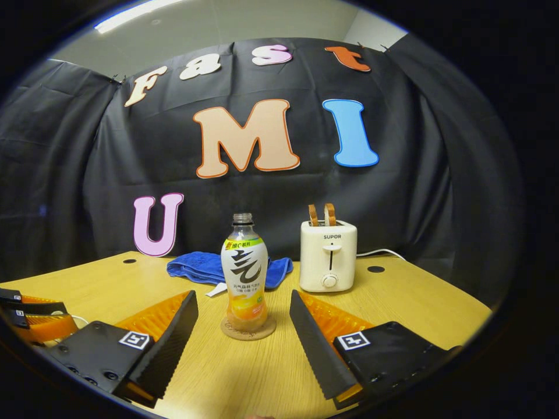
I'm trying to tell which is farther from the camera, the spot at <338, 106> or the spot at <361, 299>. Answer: It's the spot at <338, 106>.
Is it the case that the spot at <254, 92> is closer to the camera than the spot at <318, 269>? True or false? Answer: False
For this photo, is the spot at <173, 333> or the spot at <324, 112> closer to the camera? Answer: That's the spot at <173, 333>.
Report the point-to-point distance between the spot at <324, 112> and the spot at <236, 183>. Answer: Roughly 45.2 cm in a straight line.
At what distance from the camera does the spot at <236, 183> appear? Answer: Somewhere near 64.5 cm.
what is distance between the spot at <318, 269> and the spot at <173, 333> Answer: I'd say 34.9 cm.
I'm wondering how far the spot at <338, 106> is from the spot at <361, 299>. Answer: Straight line: 70.5 cm.
